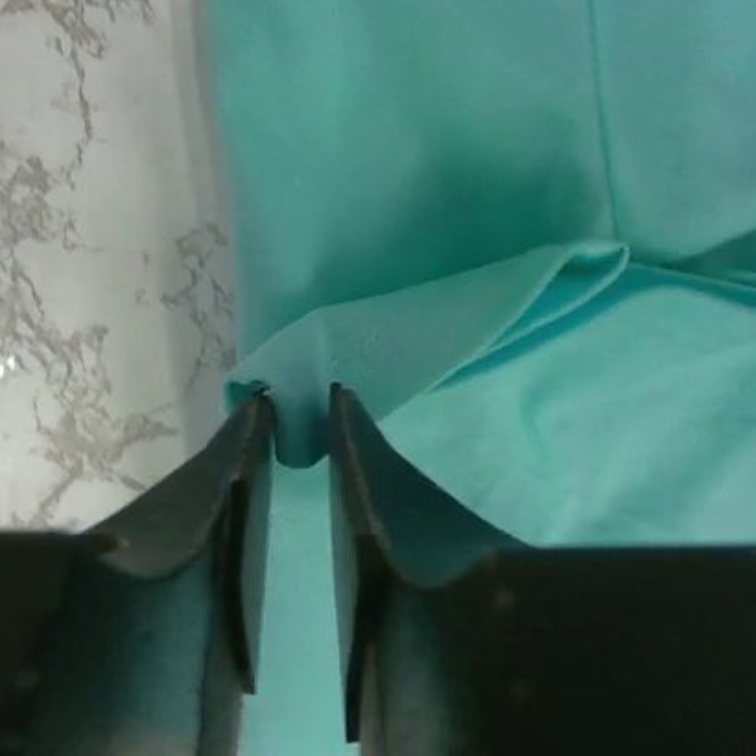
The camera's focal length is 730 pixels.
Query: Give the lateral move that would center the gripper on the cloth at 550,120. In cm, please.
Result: Right: 6.2 centimeters.
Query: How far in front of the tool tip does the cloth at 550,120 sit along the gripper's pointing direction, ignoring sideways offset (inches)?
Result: 2.7 inches.
